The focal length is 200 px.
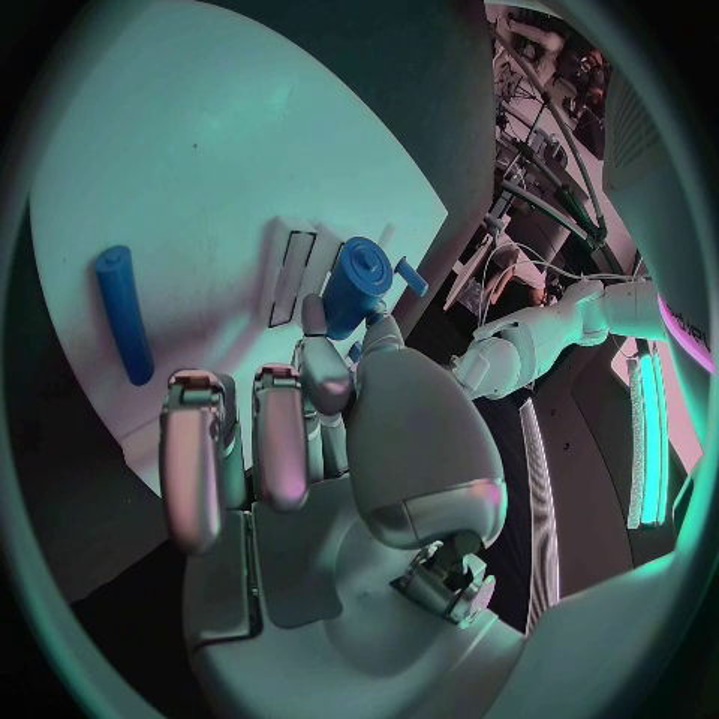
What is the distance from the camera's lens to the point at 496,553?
0.915m

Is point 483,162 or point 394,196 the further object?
point 483,162

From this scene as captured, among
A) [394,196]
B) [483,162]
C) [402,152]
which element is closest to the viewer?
[402,152]

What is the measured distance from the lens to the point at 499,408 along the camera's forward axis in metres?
2.033

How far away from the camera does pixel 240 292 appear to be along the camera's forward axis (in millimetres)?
103

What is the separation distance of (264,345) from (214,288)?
0.217ft

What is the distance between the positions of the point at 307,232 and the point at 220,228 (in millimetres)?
45

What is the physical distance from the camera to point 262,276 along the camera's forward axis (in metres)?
0.109

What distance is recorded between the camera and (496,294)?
150.6 cm

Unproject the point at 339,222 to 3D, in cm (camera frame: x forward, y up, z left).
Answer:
(12.7, 7.5, 1.0)

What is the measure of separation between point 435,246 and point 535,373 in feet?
0.854

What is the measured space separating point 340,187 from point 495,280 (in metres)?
1.946

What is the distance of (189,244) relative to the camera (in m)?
0.064

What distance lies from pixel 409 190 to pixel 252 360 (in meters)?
0.184

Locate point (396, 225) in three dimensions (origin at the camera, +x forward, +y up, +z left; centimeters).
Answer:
(18.2, 10.6, -4.2)

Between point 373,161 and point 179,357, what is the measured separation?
0.513 ft

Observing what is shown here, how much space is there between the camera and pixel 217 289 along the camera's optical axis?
0.090m

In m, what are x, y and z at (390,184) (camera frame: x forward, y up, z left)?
(0.137, 0.111, -0.029)

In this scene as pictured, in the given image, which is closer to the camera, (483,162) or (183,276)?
(183,276)

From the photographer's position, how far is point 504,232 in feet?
3.502

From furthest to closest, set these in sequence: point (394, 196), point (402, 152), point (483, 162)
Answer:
point (483, 162), point (394, 196), point (402, 152)

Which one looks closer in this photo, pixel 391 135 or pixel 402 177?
pixel 391 135

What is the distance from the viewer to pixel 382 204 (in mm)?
147
